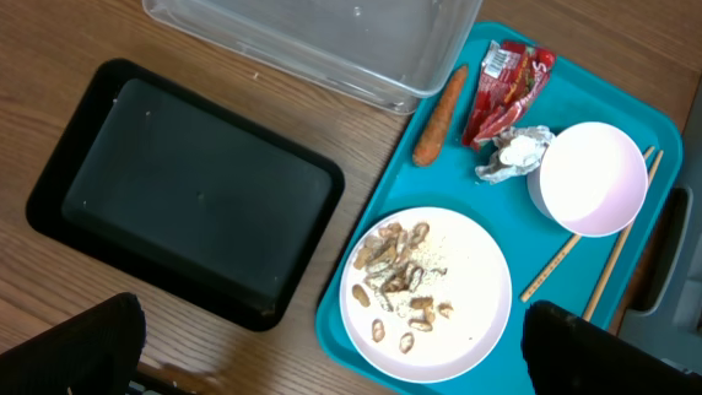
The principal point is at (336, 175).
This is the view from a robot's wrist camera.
Prompt: What move, in centimetres along the camera axes (x right, y down, z forward), would bring the gripper's fingertips exactly to the red wrapper?
Response: (20.3, -15.7, 34.2)

